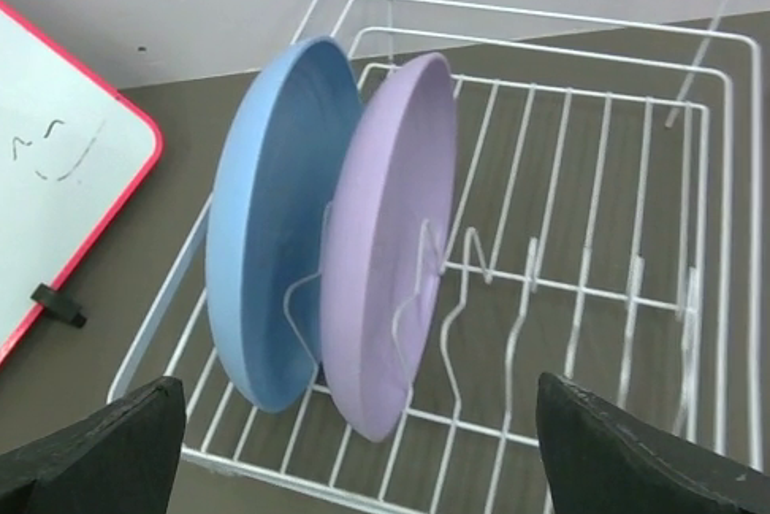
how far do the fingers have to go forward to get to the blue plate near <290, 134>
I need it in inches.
roughly 8.1 inches
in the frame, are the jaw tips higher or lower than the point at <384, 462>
higher
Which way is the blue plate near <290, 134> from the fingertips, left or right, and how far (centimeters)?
left 3.7 centimeters
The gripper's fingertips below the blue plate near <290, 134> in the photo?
yes
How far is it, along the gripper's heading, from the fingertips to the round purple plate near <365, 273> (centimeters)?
roughly 8.5 centimeters
